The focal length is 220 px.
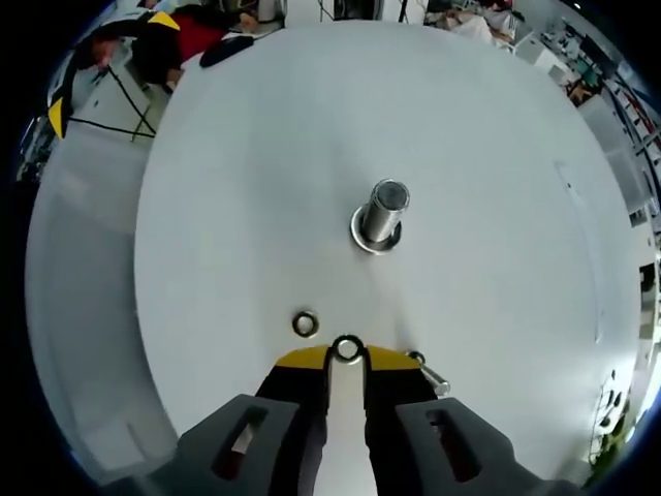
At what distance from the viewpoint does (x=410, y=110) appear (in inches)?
7.57

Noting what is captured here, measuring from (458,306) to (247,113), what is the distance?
0.925ft

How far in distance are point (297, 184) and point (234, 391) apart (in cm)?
17.8

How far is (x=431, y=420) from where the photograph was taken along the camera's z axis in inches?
1.99

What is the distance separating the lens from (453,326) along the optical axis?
14.7 centimetres

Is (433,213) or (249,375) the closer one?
(249,375)

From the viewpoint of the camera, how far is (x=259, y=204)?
16.9 centimetres

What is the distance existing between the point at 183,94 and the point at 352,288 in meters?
0.395

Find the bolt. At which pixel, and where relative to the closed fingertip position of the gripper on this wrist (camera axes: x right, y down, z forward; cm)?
[384, 207], offset (1.7, -8.3, -2.9)

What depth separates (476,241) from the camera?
16.1 centimetres

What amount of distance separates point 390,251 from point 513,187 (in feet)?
0.547

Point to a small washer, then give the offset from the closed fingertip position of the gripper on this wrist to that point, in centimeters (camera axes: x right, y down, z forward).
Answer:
(348,348), offset (0.2, -0.3, 0.1)

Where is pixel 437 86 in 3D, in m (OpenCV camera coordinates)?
(0.131, -0.221, 0.206)

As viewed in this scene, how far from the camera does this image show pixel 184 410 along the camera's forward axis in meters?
0.129

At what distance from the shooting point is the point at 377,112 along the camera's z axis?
0.190 metres

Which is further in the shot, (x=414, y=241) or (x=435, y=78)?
(x=435, y=78)

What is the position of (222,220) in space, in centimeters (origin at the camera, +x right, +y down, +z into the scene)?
(-9.8, -2.7, 16.6)

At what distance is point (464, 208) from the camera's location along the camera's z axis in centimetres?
16.7

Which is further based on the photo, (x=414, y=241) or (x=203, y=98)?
(x=203, y=98)
